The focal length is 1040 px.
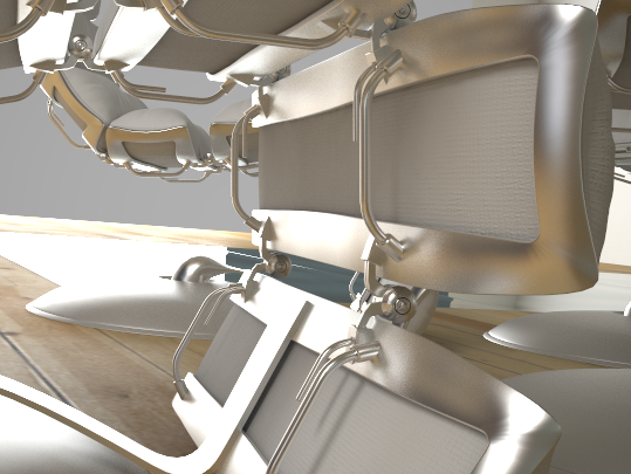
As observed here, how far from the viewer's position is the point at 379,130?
0.59 meters

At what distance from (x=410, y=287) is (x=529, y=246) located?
3.57 ft

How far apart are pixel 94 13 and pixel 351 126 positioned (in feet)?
4.95

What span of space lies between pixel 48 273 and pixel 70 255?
746 mm

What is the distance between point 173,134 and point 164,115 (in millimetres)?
38

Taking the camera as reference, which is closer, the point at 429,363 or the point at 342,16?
the point at 429,363

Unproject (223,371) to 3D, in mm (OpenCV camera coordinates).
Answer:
(-73, 105, 814)

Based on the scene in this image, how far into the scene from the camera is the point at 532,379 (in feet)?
3.60

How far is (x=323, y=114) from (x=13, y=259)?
229 centimetres

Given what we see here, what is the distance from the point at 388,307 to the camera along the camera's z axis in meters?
0.56

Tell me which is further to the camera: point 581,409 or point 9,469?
point 581,409

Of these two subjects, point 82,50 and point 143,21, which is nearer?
point 143,21

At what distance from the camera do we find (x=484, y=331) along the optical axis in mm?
2018

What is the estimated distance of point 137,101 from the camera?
187cm

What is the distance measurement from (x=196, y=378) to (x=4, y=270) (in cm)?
165

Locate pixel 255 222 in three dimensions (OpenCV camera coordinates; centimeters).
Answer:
(-5, -1, 87)

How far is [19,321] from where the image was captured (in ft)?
5.08

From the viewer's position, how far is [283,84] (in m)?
0.78

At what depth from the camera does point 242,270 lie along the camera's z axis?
5.86 ft

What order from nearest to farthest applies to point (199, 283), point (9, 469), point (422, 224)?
point (422, 224)
point (9, 469)
point (199, 283)

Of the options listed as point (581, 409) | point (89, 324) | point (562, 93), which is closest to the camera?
point (562, 93)

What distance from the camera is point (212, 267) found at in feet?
5.82

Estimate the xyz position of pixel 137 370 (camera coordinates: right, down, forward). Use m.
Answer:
(-0.21, 0.16, 1.21)
